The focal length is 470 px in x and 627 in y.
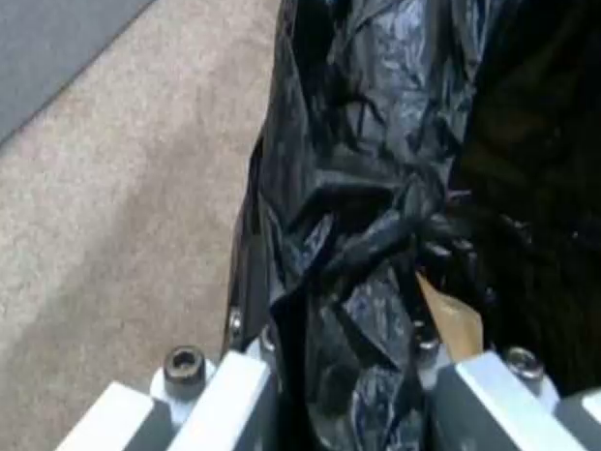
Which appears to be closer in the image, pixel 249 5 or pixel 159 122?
pixel 159 122

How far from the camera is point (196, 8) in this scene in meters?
0.638

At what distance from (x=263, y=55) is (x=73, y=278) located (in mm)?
325

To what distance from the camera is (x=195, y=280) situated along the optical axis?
0.454 meters

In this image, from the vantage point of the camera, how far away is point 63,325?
41.0 centimetres

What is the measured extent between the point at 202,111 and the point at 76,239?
0.184 m

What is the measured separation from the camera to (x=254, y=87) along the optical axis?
0.590 meters

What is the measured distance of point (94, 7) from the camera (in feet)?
1.703

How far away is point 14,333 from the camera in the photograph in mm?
398

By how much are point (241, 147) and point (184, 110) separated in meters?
0.077

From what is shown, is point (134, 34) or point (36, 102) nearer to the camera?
point (36, 102)

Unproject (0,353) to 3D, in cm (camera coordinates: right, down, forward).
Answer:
(-25.8, 8.3, 38.9)

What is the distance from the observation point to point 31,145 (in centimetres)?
48.8

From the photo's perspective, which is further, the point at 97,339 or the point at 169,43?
the point at 169,43

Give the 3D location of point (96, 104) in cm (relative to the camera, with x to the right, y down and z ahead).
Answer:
(-23.5, -10.5, 53.0)

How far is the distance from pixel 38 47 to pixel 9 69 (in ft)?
0.118

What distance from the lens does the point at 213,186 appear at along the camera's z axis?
20.02 inches

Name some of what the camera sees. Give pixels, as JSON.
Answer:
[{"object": "crinkly black bag", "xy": [391, 121]}]
